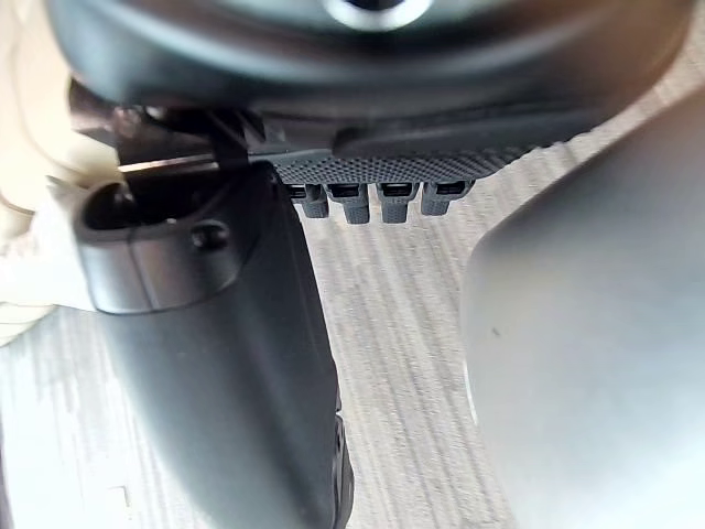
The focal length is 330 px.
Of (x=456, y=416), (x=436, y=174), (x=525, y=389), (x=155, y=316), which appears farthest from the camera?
(x=456, y=416)

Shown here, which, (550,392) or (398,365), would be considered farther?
(398,365)

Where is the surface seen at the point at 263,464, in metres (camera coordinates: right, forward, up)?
(-0.018, 0.061, -0.036)

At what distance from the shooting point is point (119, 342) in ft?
0.152

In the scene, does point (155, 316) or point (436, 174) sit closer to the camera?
point (155, 316)

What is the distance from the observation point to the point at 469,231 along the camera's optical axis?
0.642m

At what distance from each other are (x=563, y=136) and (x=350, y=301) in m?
0.693

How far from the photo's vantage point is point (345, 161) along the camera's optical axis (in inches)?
2.83

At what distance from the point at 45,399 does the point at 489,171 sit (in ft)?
6.306

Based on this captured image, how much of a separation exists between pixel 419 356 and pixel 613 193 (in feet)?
2.110

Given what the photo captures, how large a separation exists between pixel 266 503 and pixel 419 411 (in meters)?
0.662

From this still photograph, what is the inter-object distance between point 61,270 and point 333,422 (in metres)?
0.962

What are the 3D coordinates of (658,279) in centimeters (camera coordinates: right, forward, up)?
(4.6, 5.1, -0.2)

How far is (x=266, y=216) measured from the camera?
0.056 meters

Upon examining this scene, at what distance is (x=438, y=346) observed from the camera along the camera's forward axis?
0.654 metres

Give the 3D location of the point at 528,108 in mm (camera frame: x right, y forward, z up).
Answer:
(27, 53, 25)

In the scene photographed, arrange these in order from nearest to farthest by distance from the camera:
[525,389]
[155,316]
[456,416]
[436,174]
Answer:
1. [155,316]
2. [525,389]
3. [436,174]
4. [456,416]

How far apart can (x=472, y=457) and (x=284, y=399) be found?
682 mm

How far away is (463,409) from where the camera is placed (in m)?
0.630

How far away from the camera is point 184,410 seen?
5.2 cm

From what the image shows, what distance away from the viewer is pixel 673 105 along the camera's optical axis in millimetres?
61

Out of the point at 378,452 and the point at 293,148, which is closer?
the point at 293,148

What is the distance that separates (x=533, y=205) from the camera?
0.088 m
